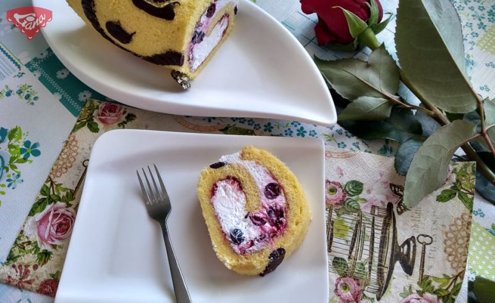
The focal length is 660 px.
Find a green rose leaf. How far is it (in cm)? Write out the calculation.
Position in the image: (434, 160)
Edges: (404, 203), (463, 120)
Span in the image = sqrt((463 - 404)**2 + (203 - 120)**2) = 102 px
True span ~ 7.3 cm
Depth = focal length * true span / span in the image = 660 * 7.3 / 102 = 47.2 cm
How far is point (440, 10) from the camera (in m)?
0.47
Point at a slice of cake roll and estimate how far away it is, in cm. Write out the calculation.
Position in the image: (253, 210)
Edges: (238, 152), (269, 272)
Span in the image = sqrt((269 - 238)**2 + (272 - 152)**2) = 124 px
True span ~ 8.8 cm
Depth = focal length * true span / span in the image = 660 * 8.8 / 124 = 46.8 cm
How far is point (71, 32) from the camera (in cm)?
53.7
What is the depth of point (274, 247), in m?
0.45
